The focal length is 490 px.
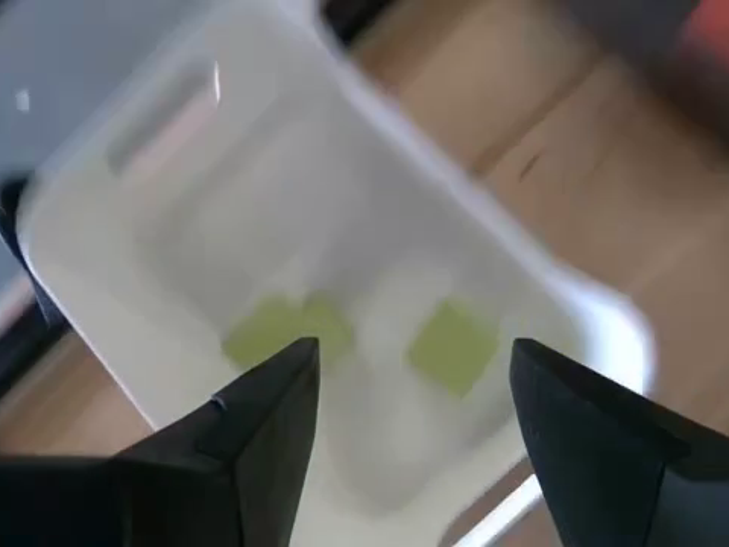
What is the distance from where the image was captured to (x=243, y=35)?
19.4 cm

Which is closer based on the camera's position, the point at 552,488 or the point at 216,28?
the point at 552,488

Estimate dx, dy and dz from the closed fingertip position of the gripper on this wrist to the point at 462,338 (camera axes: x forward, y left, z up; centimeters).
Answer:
(8.9, -2.6, -0.6)

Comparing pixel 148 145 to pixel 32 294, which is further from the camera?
pixel 32 294

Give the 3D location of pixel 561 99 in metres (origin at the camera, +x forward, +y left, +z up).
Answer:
(0.231, -0.093, 0.083)

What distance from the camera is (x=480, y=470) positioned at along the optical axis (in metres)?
0.222

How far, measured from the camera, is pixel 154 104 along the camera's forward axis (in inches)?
7.61

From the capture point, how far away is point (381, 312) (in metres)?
0.234

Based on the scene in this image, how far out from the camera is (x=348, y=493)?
23.2cm

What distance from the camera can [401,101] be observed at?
24.4 cm

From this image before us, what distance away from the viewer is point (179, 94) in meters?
0.198

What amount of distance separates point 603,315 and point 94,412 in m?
0.250

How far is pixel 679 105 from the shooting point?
21.8 centimetres

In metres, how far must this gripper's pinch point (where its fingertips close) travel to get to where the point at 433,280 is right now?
0.125

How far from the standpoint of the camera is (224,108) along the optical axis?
21.9 centimetres

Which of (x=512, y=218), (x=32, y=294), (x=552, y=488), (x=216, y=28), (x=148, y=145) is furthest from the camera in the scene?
(x=32, y=294)

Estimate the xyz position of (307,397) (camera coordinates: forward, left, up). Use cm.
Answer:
(9.0, 1.0, -2.3)

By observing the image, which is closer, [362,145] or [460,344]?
[460,344]

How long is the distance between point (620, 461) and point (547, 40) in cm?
22.2

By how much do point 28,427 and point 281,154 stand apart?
20.1 centimetres

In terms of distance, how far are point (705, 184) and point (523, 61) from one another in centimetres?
10.1

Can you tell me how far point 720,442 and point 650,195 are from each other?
7.39 inches

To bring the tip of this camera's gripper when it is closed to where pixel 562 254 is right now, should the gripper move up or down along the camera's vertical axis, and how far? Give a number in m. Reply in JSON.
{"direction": "up", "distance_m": 0.029}

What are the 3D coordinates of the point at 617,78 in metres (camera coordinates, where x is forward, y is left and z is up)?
(0.226, -0.119, 0.091)

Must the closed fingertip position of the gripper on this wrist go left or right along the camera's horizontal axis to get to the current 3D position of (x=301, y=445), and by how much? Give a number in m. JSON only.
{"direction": "left", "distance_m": 0.025}

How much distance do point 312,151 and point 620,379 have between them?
0.169 m

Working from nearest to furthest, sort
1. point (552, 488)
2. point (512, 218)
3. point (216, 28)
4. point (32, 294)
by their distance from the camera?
point (552, 488) → point (216, 28) → point (512, 218) → point (32, 294)
